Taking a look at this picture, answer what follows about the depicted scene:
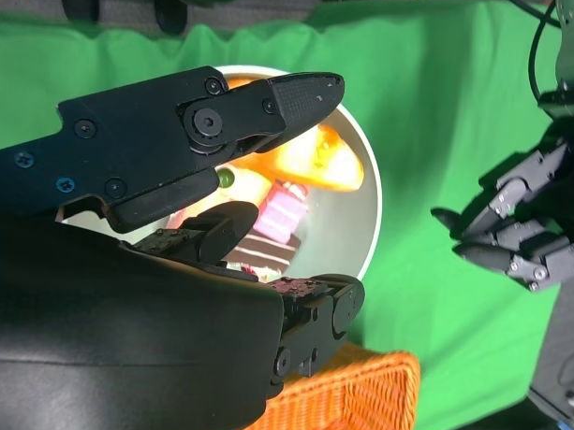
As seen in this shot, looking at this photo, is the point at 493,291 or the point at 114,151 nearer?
the point at 114,151

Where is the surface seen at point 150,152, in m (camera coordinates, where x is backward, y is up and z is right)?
(-0.074, 0.013, -0.028)

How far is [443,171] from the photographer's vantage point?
1.292 ft

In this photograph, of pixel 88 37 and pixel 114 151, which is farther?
pixel 88 37

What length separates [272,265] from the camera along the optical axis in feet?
1.06

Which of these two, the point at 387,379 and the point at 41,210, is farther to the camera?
the point at 387,379

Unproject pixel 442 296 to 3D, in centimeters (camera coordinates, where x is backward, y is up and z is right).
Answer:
(-44.4, -10.1, 19.1)

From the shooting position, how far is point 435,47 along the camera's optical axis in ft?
1.12

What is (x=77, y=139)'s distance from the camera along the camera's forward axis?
66 millimetres

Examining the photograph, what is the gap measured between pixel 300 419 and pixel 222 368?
0.40 meters

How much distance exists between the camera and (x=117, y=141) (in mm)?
70

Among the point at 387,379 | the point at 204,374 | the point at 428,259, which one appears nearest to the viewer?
the point at 204,374

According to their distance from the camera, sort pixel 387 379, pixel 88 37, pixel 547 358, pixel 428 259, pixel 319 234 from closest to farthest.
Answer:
pixel 88 37, pixel 319 234, pixel 387 379, pixel 428 259, pixel 547 358

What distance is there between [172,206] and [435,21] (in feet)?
1.16

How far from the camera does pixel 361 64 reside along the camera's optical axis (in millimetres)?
318

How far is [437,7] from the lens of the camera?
33.9cm

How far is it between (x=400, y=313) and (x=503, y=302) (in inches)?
6.78

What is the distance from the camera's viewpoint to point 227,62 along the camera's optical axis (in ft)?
0.88

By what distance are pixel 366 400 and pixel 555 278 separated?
0.774ft

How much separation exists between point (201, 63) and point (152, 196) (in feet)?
0.71

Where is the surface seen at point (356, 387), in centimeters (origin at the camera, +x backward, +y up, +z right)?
(-40.3, -19.2, 7.7)

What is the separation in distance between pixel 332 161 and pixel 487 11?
0.29 m

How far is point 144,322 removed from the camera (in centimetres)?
5.6
